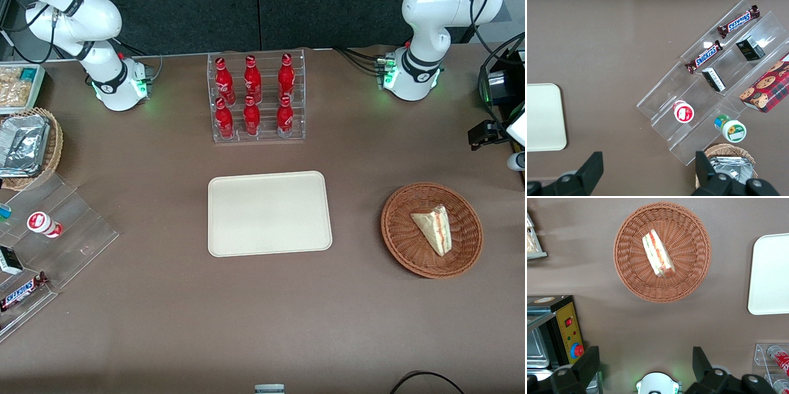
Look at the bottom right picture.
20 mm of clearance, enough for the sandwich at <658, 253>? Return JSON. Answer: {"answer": false}
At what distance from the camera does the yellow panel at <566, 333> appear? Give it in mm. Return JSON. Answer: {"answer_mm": 567}
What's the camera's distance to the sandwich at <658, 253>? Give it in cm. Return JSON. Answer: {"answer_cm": 43.4}
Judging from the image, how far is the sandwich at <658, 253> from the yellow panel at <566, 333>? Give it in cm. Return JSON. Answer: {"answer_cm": 43.6}
